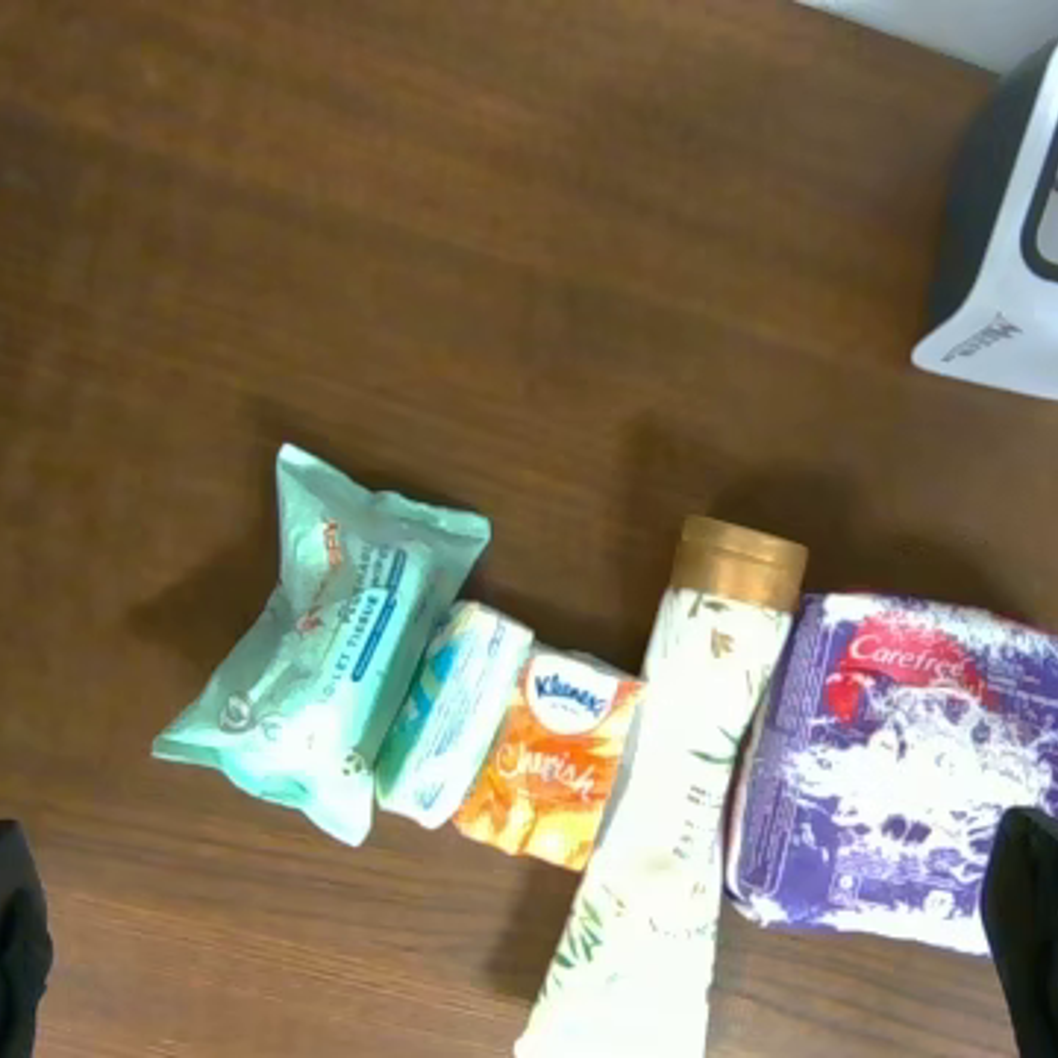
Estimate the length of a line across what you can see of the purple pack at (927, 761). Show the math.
Real span ≈ 11.8 cm
Edges: (898, 935), (953, 607)
Apparent span = √((953 − 898)² + (935 − 607)²) = 333 px
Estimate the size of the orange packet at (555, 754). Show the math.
Real span ≈ 7.4 cm
Edges: (516, 852), (593, 661)
Apparent span = √((593 − 516)² + (852 − 661)²) = 206 px
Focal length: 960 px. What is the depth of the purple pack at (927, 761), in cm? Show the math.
Depth = focal length × real span / apparent span = 960 × 11.8 / 333 = 34.0 cm
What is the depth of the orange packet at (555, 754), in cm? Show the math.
Depth = focal length × real span / apparent span = 960 × 7.4 / 206 = 34.5 cm
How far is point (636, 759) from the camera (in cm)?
34.9
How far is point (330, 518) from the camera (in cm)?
33.7
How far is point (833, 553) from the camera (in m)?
0.398
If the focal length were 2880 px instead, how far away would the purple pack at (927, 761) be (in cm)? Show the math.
Depth = focal length × real span / apparent span = 2880 × 11.8 / 333 = 102.1 cm
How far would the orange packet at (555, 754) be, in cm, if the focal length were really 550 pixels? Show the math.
Depth = focal length × real span / apparent span = 550 × 7.4 / 206 = 19.8 cm
